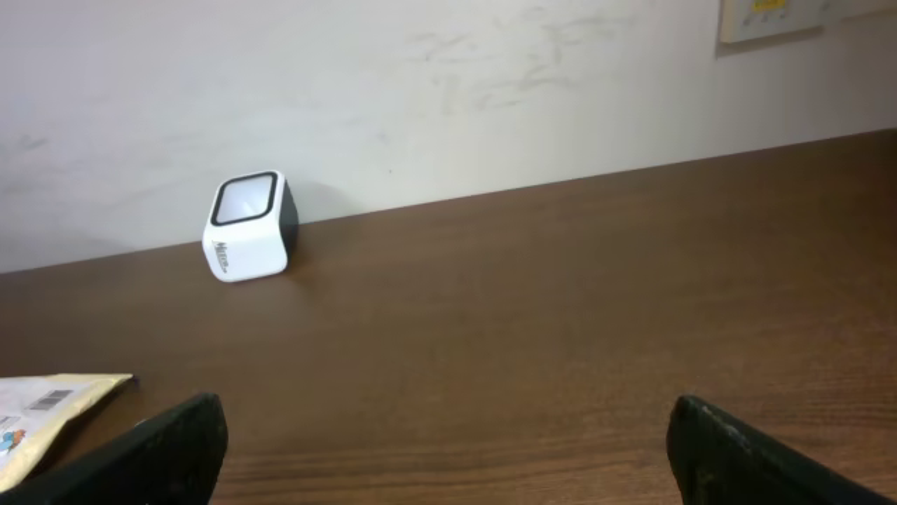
(1) Relative to my fingertips, how far to the side is the packet?
Solution: About 305 mm to the left.
(2) How far should the end effector advance along its axis to be level with the packet?
Solution: Looks like 189 mm.
